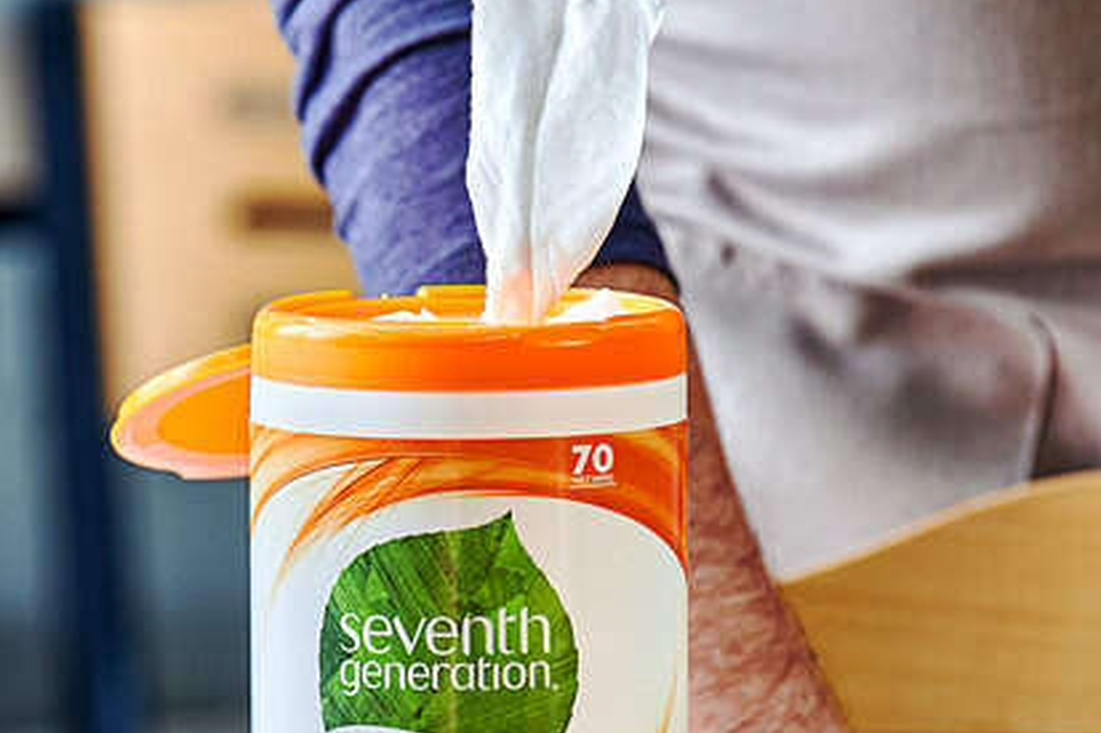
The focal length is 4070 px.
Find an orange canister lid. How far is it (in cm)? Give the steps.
Pixel: (385, 361)
Edges: (118, 414), (678, 313)
Span in the image = √((678 - 118)² + (414 - 313)²) = 569 px
Actual span ≈ 12.7 cm
Depth = focal length × actual span / span in the image = 4070 × 12.7 / 569 = 90.8 cm
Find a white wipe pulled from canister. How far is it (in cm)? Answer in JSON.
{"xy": [553, 86], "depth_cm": 93.2}
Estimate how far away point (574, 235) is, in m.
0.931
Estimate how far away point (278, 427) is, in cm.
91.6
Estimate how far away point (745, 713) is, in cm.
112.4
